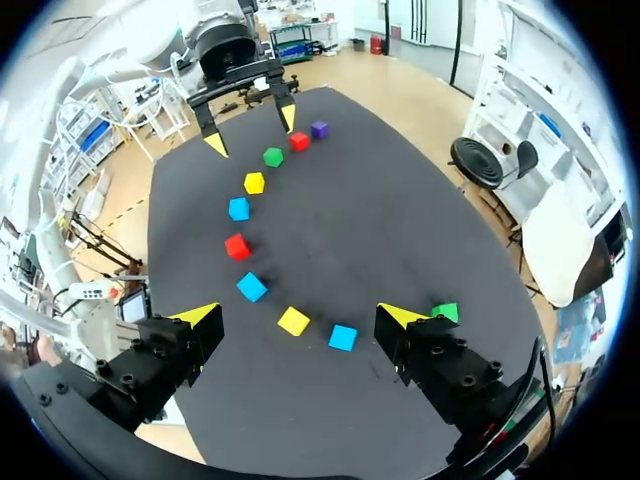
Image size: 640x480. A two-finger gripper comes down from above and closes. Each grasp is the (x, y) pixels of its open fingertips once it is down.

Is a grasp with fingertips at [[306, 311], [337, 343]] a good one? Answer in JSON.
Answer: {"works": false, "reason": "finger_hits_object"}

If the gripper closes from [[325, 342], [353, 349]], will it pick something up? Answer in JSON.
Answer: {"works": true}

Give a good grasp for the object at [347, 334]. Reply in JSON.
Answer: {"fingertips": [[325, 332], [360, 342]]}

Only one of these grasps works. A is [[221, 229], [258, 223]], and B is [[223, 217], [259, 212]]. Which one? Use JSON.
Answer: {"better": "B", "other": "misses"}

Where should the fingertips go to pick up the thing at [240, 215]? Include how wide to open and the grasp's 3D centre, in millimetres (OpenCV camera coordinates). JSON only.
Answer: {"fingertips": [[237, 229], [246, 195]], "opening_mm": 79, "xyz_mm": [-122, -39, 393]}

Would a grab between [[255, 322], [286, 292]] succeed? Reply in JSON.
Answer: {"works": false, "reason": "misses"}

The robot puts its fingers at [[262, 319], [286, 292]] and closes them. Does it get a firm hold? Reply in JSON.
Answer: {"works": false, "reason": "misses"}

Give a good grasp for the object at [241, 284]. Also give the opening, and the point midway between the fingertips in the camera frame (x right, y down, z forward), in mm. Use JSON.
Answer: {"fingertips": [[244, 302], [266, 276]], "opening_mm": 55, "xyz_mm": [-78, 90, 315]}

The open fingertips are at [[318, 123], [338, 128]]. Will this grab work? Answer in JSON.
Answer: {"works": false, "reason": "misses"}

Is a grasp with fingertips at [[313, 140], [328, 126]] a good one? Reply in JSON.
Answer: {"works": true}

